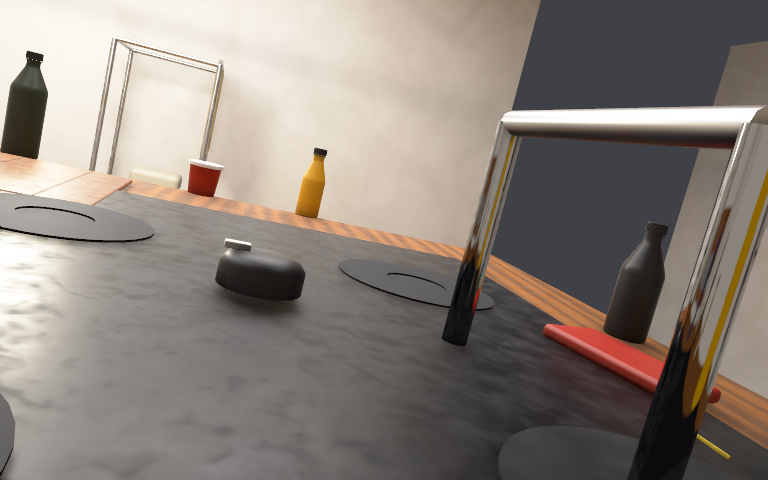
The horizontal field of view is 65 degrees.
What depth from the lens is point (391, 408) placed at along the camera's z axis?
0.481 meters

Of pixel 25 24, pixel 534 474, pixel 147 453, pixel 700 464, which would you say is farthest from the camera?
pixel 25 24

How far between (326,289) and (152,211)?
0.435m

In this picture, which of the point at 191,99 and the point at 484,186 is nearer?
the point at 484,186

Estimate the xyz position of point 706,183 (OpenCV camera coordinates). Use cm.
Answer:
(272.1, -47.7, 512.3)

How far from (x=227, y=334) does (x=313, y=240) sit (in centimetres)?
63.1

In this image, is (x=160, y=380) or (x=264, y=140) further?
(x=264, y=140)

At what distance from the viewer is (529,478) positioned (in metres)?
0.410

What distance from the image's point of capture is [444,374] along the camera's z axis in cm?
59.2

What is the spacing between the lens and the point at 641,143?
18.21 inches

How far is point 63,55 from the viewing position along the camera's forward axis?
383.1 centimetres

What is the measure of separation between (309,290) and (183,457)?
1.471 feet

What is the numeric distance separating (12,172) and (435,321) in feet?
2.764

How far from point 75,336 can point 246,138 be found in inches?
152.51

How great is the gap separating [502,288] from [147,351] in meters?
0.800

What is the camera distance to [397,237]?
1.615 meters

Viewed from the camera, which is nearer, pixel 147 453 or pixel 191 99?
pixel 147 453

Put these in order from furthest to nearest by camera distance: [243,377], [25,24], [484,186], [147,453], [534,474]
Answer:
[25,24] → [484,186] → [243,377] → [534,474] → [147,453]

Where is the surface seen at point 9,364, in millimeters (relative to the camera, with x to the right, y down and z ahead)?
(-248, 82, 402)

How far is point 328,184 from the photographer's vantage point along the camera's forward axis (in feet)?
14.435

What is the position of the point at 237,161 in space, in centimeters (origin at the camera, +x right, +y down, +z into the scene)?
(-101.7, -54.5, 421.4)

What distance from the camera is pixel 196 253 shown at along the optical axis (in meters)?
0.840

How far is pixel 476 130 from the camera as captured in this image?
15.078 feet
